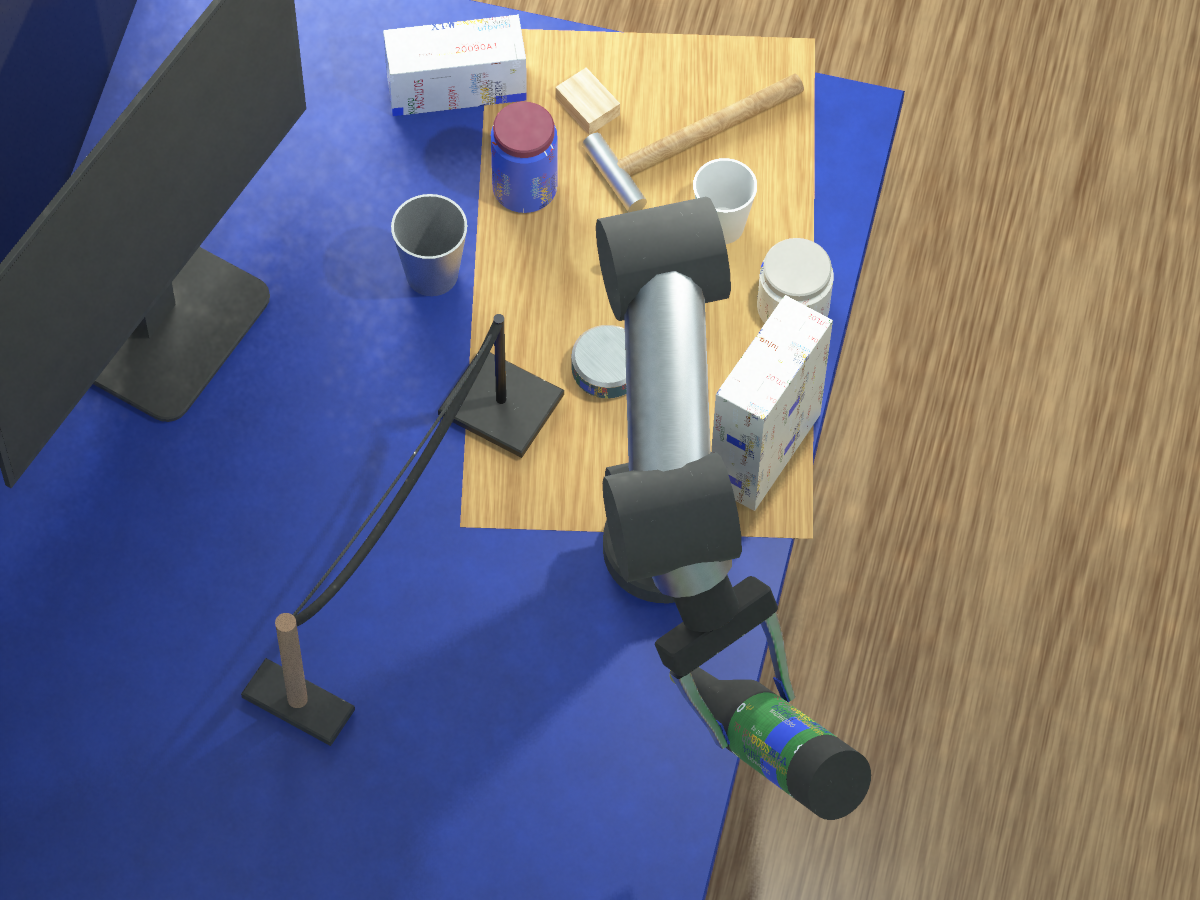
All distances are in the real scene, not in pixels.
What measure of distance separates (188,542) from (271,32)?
59.2cm

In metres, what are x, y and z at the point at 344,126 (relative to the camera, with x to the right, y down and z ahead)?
(-0.313, -0.397, 4.375)

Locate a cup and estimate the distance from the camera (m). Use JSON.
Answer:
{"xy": [727, 193], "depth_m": 4.297}

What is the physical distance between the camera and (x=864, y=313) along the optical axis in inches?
197.54

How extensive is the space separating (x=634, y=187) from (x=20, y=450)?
819mm

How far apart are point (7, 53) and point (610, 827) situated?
1.090m

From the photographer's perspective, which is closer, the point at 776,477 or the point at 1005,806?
the point at 776,477

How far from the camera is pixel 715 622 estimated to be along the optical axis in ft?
11.741

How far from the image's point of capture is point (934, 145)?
202.87 inches

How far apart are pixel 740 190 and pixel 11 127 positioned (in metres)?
0.870

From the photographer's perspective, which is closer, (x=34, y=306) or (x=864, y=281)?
(x=34, y=306)

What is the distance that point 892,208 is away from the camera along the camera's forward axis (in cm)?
510.1

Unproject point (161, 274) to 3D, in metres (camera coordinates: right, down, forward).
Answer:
(-0.508, -0.203, 4.129)

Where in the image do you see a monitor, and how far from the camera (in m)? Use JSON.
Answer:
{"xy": [142, 233], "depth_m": 4.021}

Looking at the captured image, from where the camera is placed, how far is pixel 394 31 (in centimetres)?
433.2

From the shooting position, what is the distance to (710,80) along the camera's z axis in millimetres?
4412

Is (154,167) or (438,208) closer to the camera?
(154,167)

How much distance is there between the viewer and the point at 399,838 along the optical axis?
3.930 meters

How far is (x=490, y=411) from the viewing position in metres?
4.169
